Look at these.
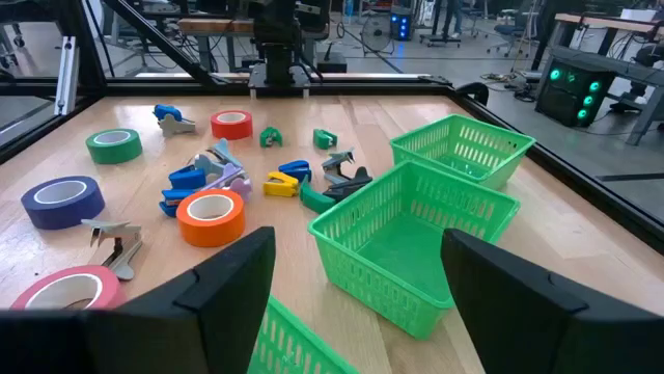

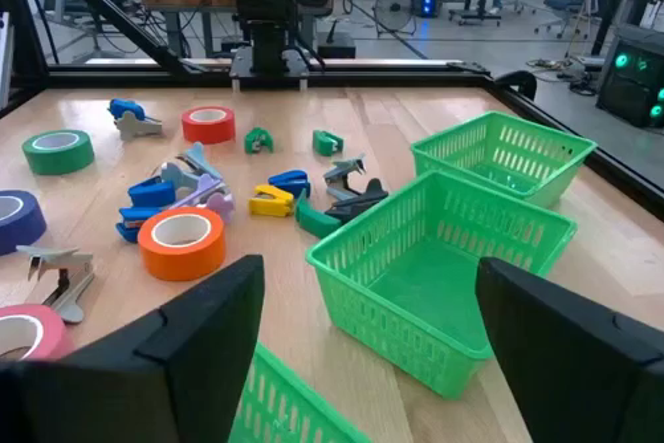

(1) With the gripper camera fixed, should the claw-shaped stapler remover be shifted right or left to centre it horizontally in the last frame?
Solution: right
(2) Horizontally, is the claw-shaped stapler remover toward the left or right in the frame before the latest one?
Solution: left
